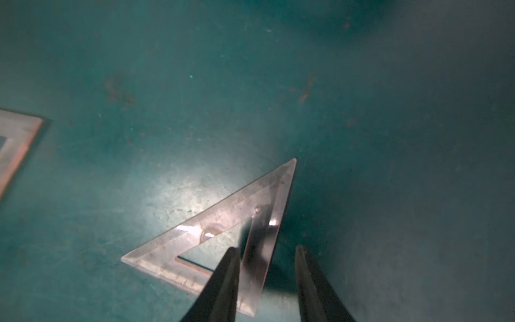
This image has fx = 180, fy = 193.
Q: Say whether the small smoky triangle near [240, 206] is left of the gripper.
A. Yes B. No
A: A.
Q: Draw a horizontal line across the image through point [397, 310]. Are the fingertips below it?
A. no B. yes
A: A.
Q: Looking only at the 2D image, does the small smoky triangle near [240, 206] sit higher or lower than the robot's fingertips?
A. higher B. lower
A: A.
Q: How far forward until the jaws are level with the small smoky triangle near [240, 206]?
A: 2.0 centimetres.
